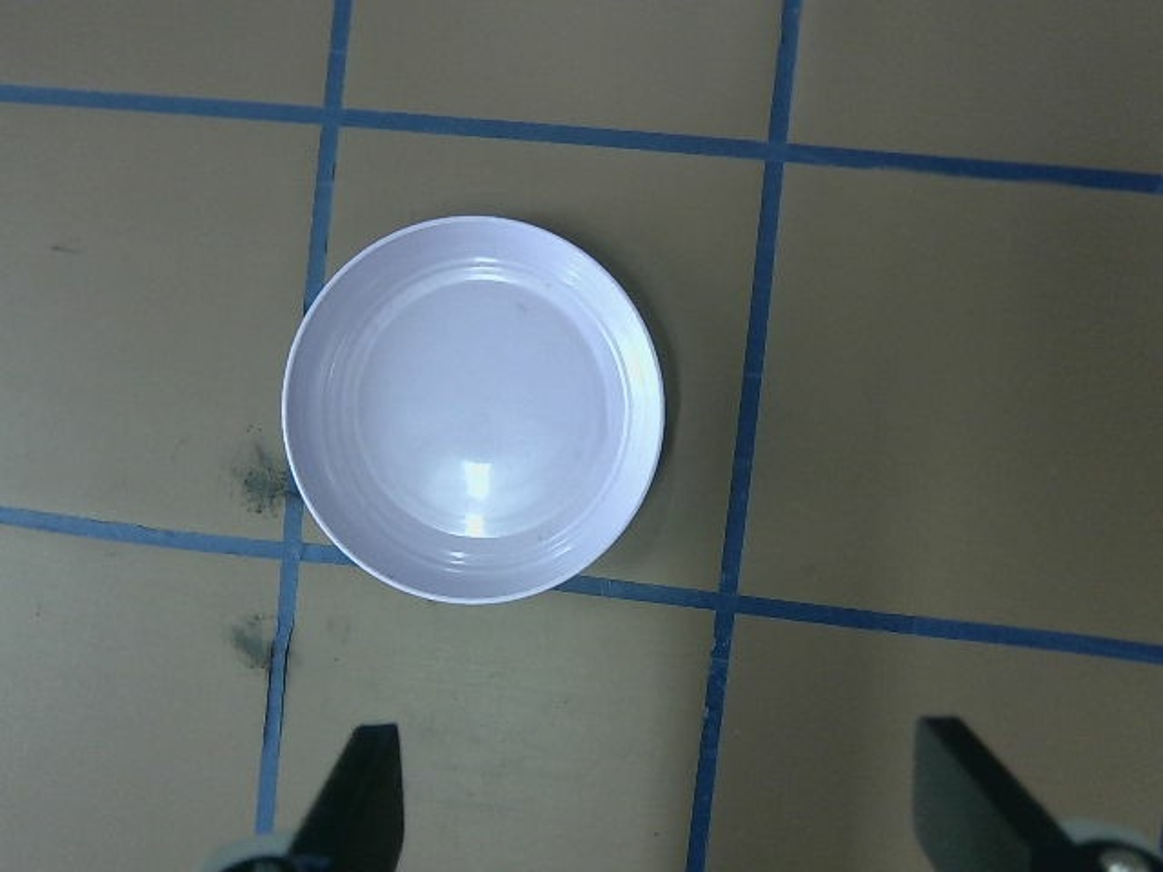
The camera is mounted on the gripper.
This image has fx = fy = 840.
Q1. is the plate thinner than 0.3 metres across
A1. yes

